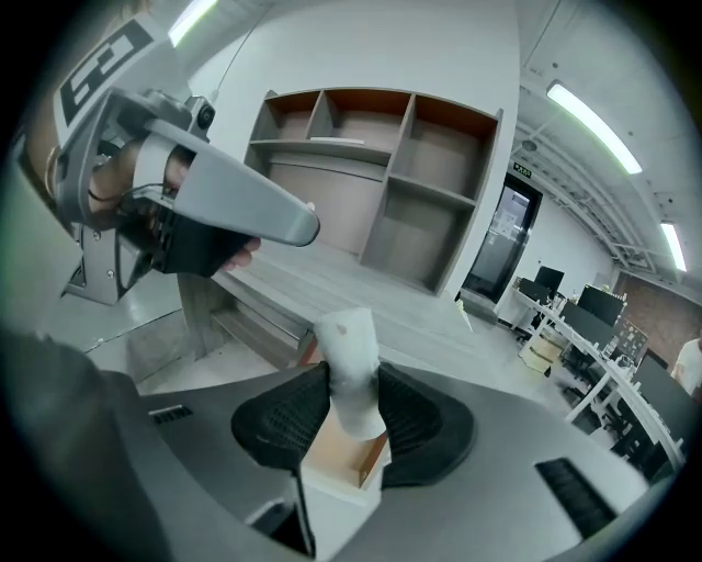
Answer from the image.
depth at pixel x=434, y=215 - 0.499 m.
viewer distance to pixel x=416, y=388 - 0.070 m.
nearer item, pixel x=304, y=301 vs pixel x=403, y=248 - Pixel x=304, y=301.
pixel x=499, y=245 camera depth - 2.517 m.
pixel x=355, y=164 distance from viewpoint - 0.524 m.
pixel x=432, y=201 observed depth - 0.481 m.
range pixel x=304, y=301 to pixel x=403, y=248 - 0.436 m.
